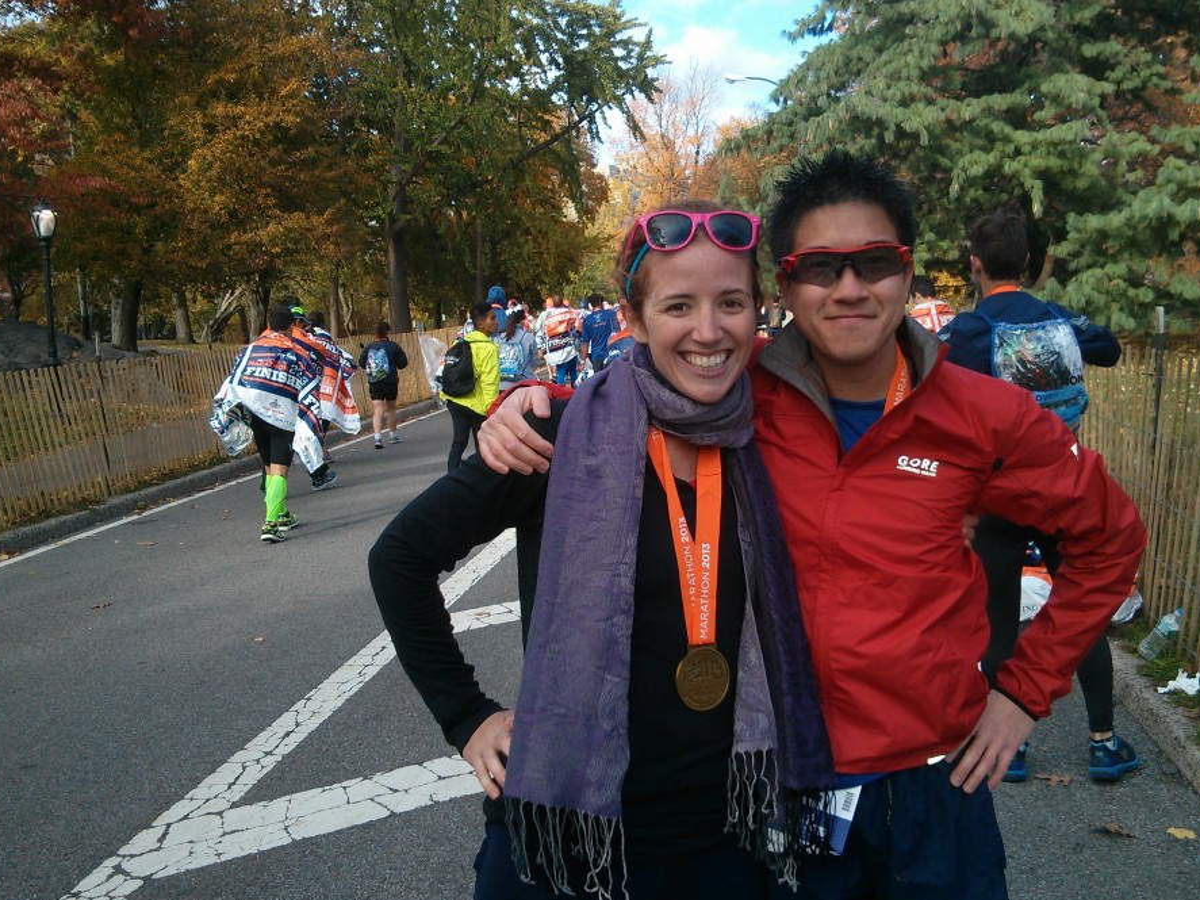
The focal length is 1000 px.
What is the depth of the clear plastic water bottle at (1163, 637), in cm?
488.3
